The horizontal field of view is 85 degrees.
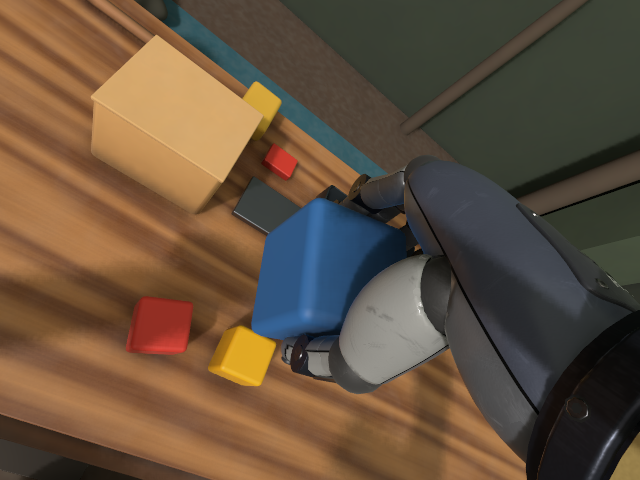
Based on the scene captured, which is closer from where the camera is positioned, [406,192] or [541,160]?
[406,192]

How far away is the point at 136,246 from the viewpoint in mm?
465

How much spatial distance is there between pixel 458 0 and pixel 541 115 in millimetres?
957

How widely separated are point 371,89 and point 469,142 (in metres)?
0.865

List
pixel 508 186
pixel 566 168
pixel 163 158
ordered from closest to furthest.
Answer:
pixel 163 158 < pixel 566 168 < pixel 508 186

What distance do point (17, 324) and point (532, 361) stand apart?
19.05 inches

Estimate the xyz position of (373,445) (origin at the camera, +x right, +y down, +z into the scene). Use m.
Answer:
(0.087, 0.333, 0.567)

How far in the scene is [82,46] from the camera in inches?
19.98

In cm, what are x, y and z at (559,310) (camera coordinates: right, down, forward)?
(4.8, 1.4, 7.1)

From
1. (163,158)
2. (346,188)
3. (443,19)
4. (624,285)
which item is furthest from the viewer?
(624,285)

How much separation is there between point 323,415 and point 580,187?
2388mm

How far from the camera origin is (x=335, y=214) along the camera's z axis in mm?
162

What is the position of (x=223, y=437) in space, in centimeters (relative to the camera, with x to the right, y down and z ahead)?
(-12.4, 25.5, 45.2)

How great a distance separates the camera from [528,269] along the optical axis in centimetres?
7.9

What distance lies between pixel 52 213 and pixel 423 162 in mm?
465

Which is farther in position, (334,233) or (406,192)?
(334,233)

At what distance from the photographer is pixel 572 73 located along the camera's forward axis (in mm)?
2100

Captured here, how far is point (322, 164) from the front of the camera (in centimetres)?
69.8

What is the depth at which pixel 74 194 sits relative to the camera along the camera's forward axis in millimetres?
444

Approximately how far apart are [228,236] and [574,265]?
0.502m

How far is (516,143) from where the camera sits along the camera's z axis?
2583mm

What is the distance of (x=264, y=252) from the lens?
196mm
